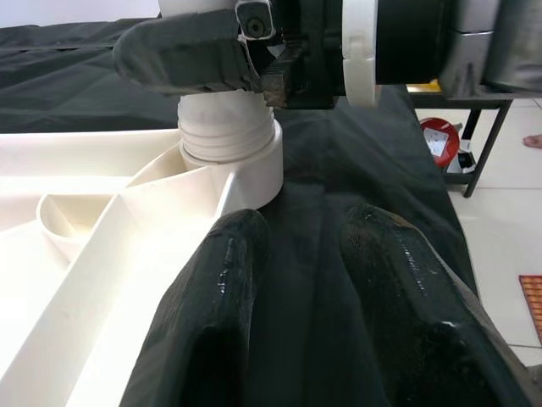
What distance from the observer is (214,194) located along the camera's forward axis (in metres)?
0.182

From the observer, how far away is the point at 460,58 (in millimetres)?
103

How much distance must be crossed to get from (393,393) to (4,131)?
14.46 inches

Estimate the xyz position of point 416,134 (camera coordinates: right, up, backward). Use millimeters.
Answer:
(102, 51, -241)

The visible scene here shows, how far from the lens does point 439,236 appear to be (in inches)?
6.95

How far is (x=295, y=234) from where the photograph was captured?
0.589ft

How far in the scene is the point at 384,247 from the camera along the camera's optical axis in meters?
0.071

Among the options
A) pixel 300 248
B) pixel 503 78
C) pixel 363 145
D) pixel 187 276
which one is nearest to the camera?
pixel 187 276

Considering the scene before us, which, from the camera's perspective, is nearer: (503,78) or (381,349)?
(381,349)

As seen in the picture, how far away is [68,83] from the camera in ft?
1.209

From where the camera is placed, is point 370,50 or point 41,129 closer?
point 370,50

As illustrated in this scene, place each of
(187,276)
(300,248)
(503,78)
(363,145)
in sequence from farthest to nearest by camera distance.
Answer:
(363,145), (300,248), (503,78), (187,276)

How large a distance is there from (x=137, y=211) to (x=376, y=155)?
15.1 centimetres

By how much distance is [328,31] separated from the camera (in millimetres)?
108

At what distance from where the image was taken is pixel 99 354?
142mm

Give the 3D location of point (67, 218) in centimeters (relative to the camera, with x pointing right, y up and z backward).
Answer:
(-11.4, -0.7, -18.7)

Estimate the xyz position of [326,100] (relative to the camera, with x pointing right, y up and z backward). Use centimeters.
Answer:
(1.9, 3.8, -12.2)

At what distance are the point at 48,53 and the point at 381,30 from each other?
1.622ft

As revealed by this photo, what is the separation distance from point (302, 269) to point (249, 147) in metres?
0.066

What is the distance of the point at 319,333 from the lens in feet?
0.451

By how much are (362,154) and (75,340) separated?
0.614 ft

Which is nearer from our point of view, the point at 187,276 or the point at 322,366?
the point at 187,276

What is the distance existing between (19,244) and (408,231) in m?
0.186
